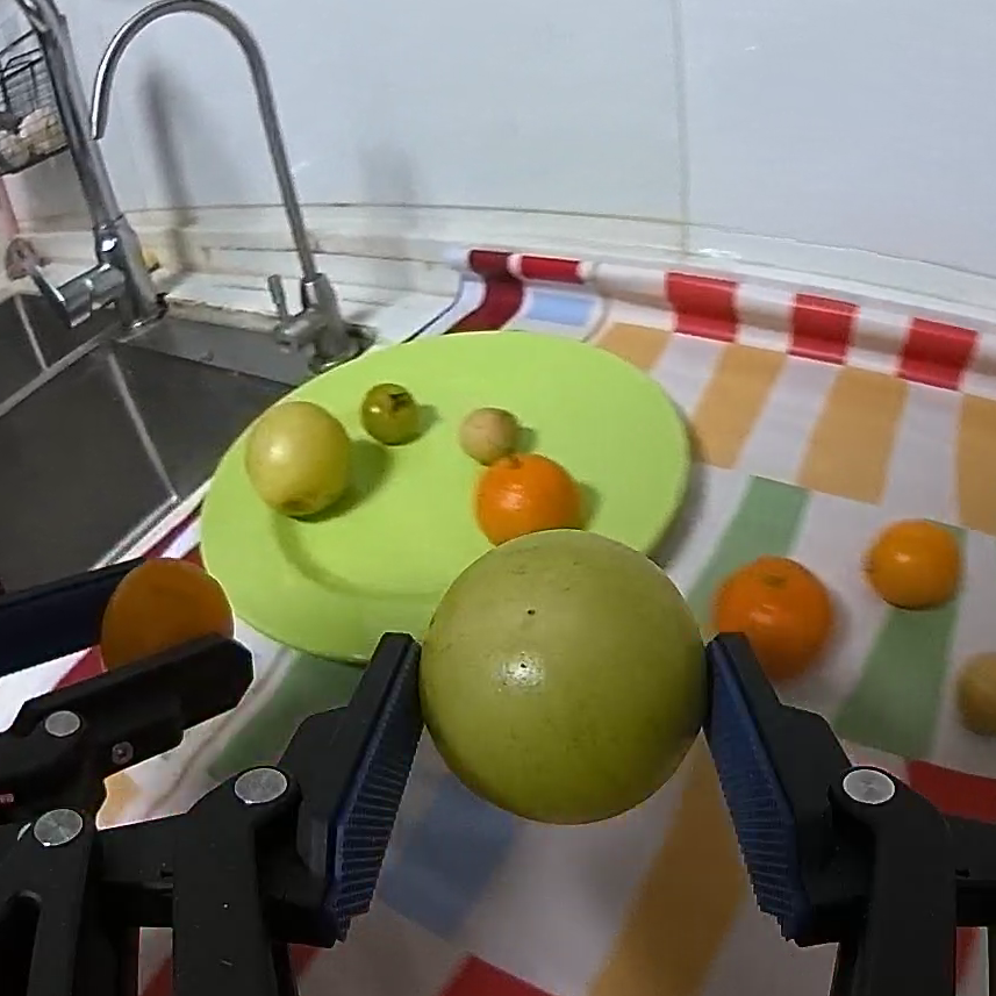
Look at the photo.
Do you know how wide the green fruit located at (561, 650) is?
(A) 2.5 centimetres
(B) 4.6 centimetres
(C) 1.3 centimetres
B
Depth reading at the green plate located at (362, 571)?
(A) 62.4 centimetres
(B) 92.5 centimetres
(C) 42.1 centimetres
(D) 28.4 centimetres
D
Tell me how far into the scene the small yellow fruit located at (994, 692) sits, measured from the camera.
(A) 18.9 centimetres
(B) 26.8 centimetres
A
